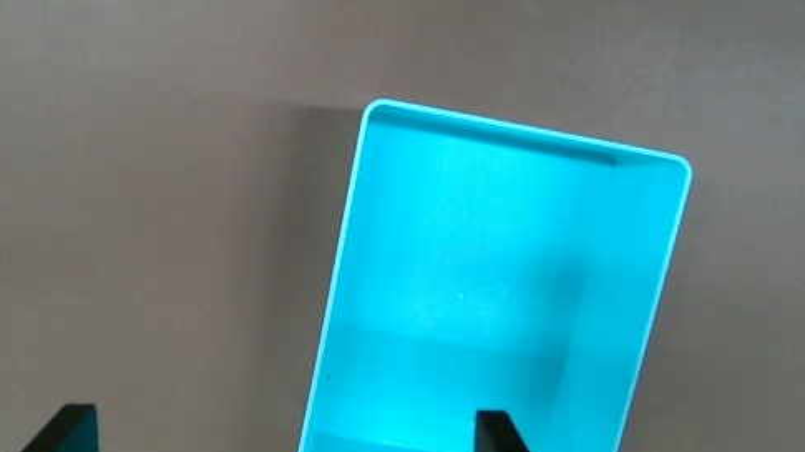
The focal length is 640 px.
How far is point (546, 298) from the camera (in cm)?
57.7
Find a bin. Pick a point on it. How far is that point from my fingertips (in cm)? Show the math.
Where the fingertips would meet: pixel (291, 421), depth ≈ 16.4 cm
Bin: pixel (497, 336), depth ≈ 58.1 cm
Ahead = object depth − fingertip depth = 58.1 − 16.4 = 41.7 cm
Right of the fingertips ≈ 15.8 cm
Down from the fingertips ≈ 7.5 cm
Straight-line distance = √(ahead² + right² + down²) = √(41.7² + 15.8² + 7.5²) = 45.2 cm
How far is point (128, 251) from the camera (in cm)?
56.3
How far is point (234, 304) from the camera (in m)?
0.571
